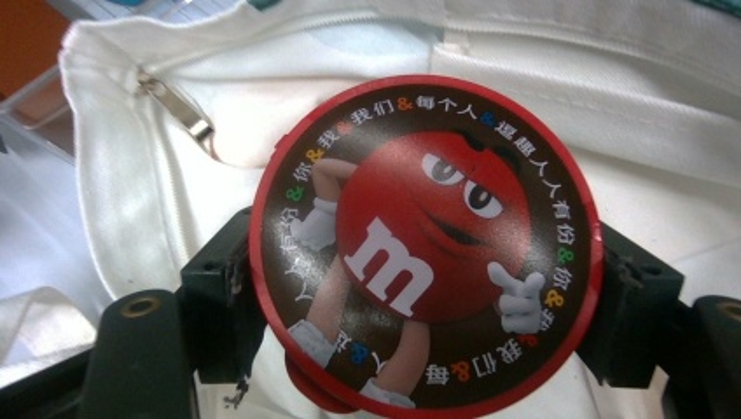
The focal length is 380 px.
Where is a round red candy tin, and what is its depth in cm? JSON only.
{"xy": [425, 243], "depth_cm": 7.4}
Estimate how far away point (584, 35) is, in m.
0.113
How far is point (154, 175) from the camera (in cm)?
15.2
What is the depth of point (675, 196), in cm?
16.1
